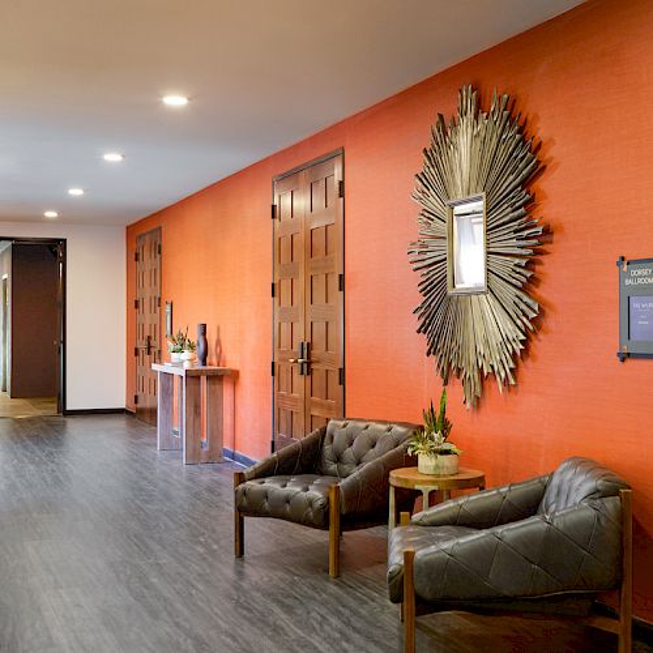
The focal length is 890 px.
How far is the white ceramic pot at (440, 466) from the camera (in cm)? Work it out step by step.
Opposite edges: (417, 464), (459, 465)
Real size ~ 20.9 cm
Apparent size = sqrt((459 - 417)**2 + (465 - 464)**2) = 42 px
Distance = focal length * real size / apparent size = 890 * 20.9 / 42 = 442.9 cm
